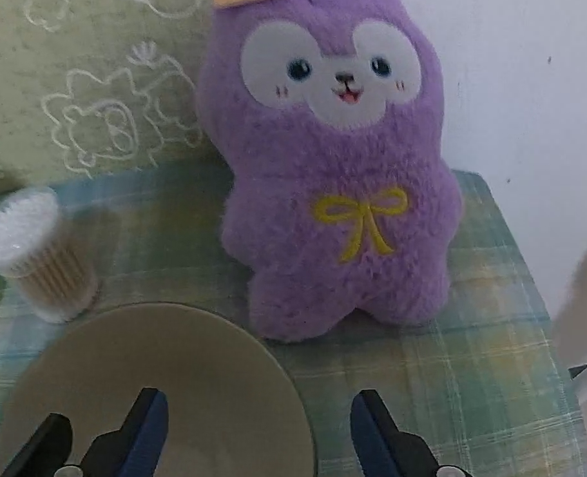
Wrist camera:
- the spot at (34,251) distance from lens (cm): 18.1
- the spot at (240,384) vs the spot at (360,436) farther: spot at (240,384)
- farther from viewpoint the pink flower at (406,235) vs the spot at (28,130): no pink flower in view
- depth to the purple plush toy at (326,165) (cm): 17.2
